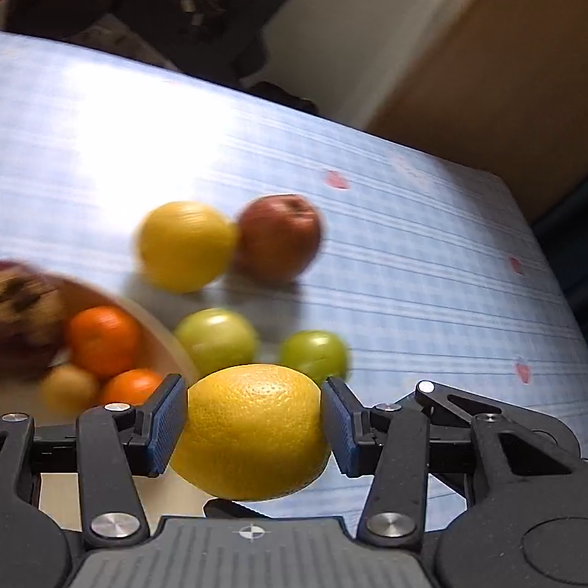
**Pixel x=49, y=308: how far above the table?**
approx. 2.2in

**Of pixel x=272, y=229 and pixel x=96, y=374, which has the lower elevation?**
pixel x=96, y=374

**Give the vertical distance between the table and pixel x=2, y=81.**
approx. 0.0in

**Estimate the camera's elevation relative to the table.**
approx. 9.7in

